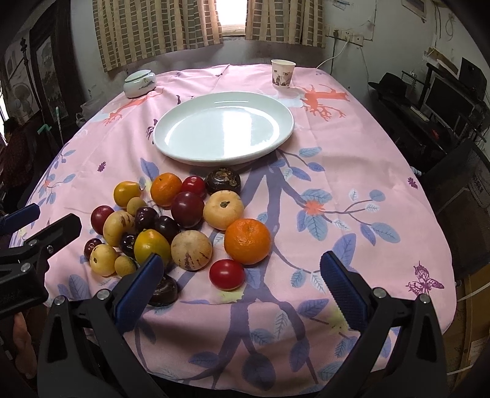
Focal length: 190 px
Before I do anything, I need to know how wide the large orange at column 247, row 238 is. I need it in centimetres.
I'd say 4.5 centimetres.
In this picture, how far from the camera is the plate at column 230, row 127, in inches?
Approximately 13.2 inches.
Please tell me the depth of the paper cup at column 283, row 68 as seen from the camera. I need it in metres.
I'd estimate 0.424 metres.
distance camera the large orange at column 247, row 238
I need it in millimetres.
About 169 millimetres.
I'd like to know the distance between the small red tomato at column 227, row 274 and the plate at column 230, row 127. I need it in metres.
My estimate is 0.269 metres.
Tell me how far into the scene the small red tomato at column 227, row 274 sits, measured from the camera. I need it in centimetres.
I'd estimate 16.0 centimetres.
